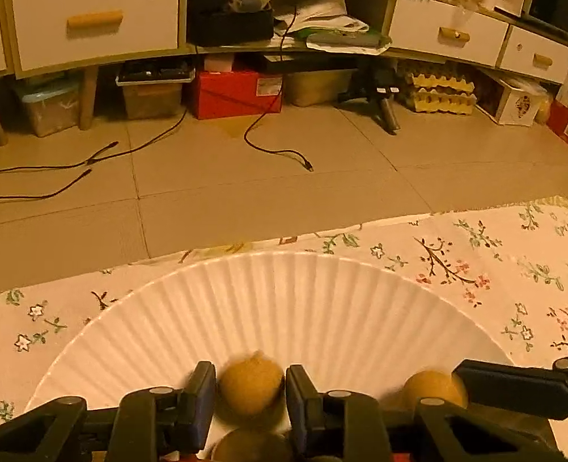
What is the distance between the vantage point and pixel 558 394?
124mm

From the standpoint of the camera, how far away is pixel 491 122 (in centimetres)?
116.9

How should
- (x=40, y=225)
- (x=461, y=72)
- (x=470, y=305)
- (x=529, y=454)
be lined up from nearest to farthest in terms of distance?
(x=529, y=454) < (x=470, y=305) < (x=40, y=225) < (x=461, y=72)

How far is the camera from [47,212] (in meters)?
0.63

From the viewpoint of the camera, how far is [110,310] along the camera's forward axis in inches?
5.15

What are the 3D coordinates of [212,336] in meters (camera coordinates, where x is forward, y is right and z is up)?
(0.145, -0.025, -0.037)

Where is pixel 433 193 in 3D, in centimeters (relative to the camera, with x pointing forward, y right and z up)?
(82.2, 30.5, 8.0)

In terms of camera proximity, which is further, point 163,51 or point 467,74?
point 467,74

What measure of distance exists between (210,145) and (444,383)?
2.467ft

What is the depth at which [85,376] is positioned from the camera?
117mm

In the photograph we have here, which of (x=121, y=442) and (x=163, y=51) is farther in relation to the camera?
(x=163, y=51)

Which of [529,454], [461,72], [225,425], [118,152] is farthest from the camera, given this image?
[461,72]

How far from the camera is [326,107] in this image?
101.4 centimetres

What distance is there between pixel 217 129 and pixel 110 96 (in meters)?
0.26

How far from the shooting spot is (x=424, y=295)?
158 mm

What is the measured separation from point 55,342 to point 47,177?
65.6 cm

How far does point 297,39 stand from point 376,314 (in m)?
0.80

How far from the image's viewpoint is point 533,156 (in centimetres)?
107.4

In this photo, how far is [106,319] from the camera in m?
0.13

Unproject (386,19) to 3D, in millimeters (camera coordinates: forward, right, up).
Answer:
(852, 238, 481)

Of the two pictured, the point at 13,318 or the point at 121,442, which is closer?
the point at 121,442

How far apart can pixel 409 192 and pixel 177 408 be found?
77.6 cm

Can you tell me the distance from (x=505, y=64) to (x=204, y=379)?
50.22 inches
